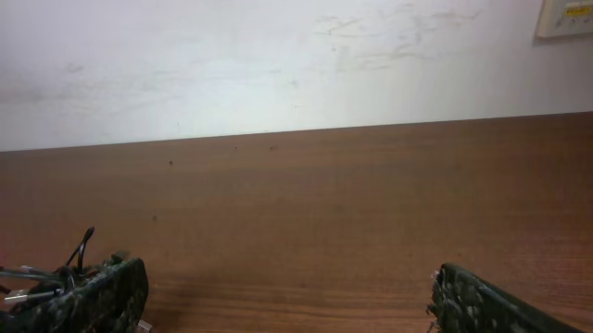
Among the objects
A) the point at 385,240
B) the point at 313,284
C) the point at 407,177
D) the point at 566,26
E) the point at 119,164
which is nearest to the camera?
the point at 313,284

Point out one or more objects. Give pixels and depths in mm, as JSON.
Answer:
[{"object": "pale wall plate", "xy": [565, 18], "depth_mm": 464}, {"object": "white wall", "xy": [279, 65], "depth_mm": 571}]

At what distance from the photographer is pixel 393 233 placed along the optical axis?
0.341 metres

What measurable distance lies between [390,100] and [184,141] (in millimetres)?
437

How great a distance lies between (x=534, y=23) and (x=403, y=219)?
1.346 feet

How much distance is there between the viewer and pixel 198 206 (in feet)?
1.422

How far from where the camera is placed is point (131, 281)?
0.085m

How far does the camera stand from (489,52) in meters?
0.511

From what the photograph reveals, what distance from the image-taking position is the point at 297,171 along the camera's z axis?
0.486 meters

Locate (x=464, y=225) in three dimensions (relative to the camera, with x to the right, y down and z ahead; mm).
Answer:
(194, 68, 339)

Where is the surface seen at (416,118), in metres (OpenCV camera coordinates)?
(0.240, -0.092, 0.587)

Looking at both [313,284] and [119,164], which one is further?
[119,164]

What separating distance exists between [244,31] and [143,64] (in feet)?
0.726

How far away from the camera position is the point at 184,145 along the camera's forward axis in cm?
63.5

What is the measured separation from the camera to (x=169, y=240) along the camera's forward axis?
1.234ft

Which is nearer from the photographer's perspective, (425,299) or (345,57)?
(425,299)

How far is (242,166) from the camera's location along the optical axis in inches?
20.67

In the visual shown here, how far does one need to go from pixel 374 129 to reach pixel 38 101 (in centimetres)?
73.8
